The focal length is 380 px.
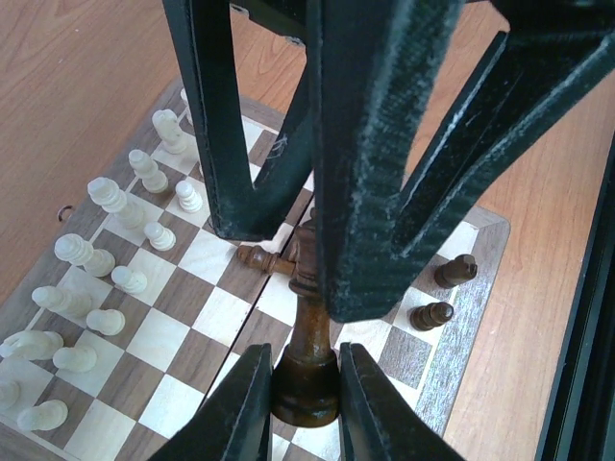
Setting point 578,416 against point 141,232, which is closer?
point 141,232

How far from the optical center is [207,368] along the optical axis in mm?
234

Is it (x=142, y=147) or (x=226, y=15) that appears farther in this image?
(x=142, y=147)

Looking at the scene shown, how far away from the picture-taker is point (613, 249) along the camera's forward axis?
30.8cm

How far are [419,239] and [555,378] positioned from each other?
30.0 cm

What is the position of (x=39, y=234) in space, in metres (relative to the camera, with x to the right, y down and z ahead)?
(-0.198, 0.002, 0.278)

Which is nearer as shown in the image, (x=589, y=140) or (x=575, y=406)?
(x=575, y=406)

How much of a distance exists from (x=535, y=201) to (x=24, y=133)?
43.0 cm

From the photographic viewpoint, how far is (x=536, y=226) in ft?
1.02

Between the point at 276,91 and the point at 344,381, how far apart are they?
29.9 cm

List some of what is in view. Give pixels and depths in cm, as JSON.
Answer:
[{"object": "board", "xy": [144, 336], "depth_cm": 23.8}]

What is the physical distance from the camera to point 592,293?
0.29m

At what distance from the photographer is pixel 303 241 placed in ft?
0.28

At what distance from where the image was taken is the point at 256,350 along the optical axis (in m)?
0.09

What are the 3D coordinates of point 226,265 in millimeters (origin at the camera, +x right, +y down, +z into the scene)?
(-53, 23, 256)

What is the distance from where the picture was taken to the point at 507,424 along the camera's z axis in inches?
10.23

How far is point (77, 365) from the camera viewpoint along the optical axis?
21.6 cm

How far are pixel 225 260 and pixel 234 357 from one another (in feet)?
0.21
